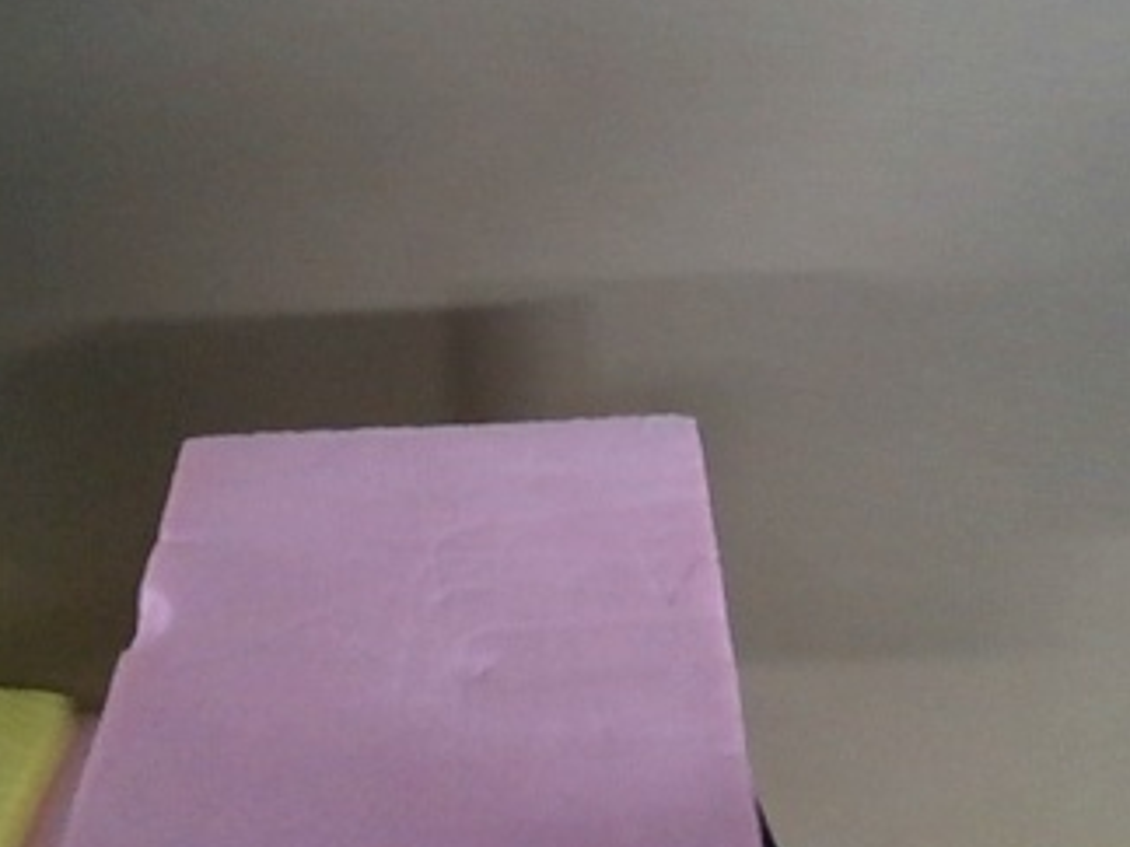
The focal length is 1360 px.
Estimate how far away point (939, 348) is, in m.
0.203
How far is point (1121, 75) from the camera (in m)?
0.181
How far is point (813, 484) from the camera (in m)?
0.216
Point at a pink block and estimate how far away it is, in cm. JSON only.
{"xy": [414, 838], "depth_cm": 11.1}
